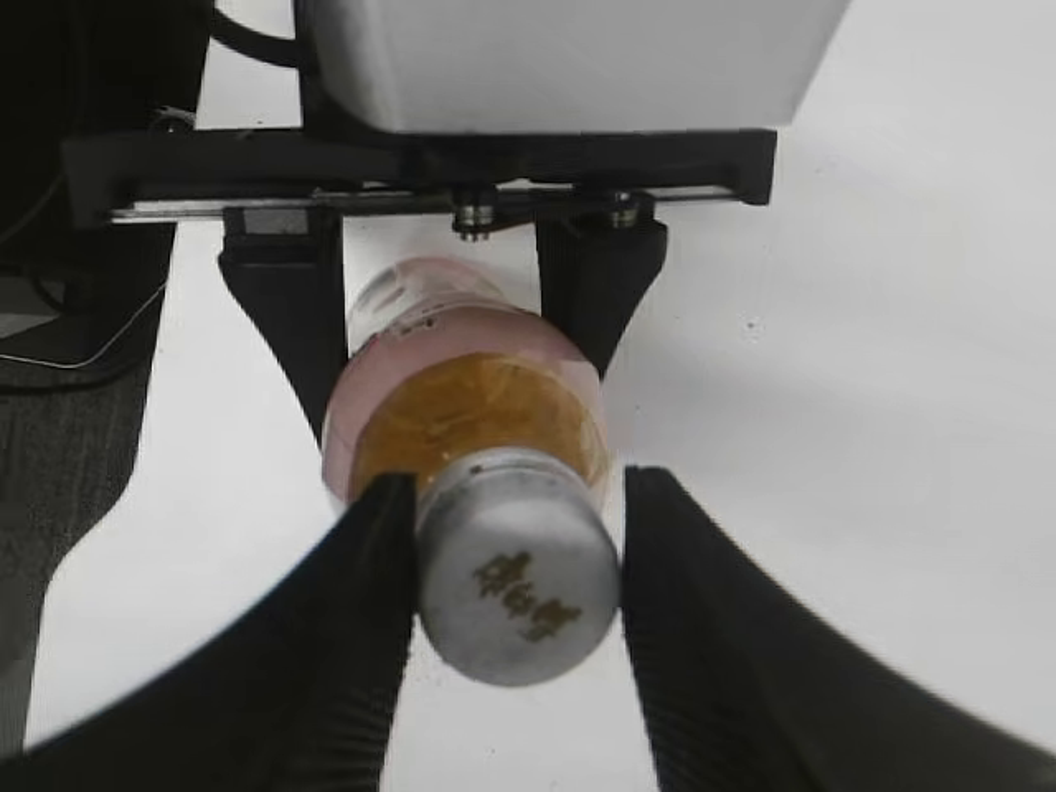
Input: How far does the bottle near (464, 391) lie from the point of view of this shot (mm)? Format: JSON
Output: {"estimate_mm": 143}
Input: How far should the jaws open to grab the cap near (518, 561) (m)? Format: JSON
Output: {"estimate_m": 0.027}
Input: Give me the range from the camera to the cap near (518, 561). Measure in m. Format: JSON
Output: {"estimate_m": 0.107}
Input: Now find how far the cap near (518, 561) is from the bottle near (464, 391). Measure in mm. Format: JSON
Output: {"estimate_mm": 43}
